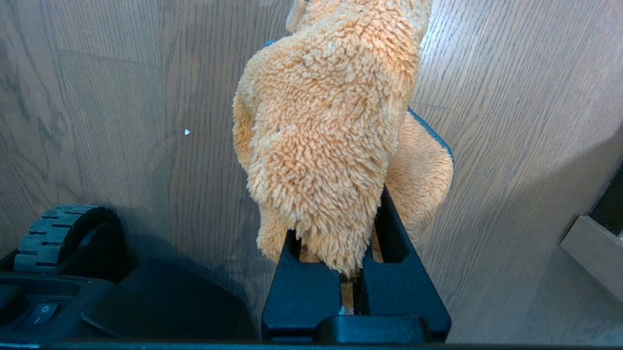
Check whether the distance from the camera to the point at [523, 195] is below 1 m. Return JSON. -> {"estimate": true}
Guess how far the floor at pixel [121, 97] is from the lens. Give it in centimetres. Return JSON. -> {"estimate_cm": 41.6}
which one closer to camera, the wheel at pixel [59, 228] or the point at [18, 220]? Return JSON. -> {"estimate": "wheel at pixel [59, 228]"}
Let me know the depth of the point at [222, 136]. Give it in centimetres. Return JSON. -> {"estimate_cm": 43.5}
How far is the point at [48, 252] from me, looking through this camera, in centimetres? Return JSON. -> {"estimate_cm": 37.3}
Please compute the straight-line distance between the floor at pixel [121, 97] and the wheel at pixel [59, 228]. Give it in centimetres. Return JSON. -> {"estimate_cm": 18.4}
